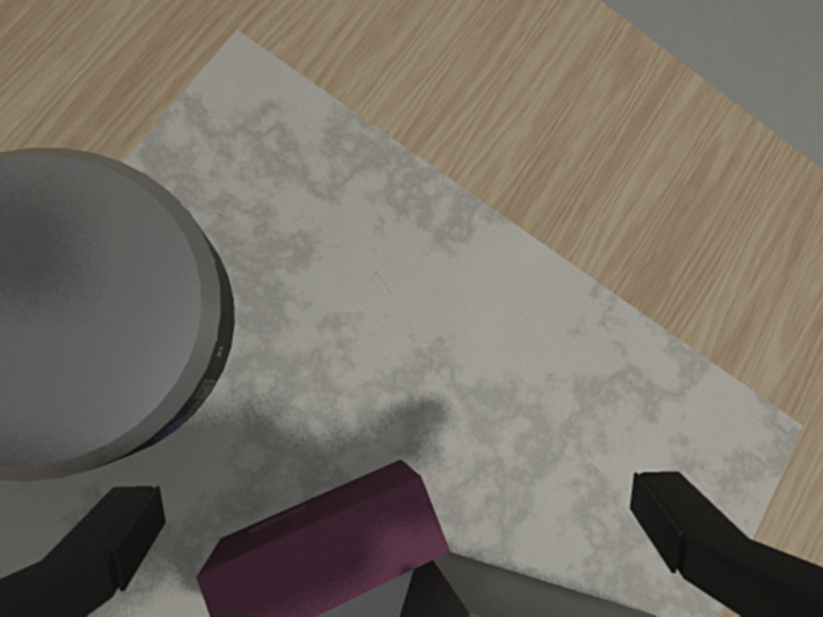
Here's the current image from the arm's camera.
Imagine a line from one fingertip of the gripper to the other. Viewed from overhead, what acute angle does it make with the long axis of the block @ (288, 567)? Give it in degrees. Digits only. 20
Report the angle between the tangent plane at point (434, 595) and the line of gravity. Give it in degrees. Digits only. 0
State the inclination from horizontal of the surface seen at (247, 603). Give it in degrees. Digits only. 0
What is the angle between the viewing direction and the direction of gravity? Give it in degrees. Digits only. 13
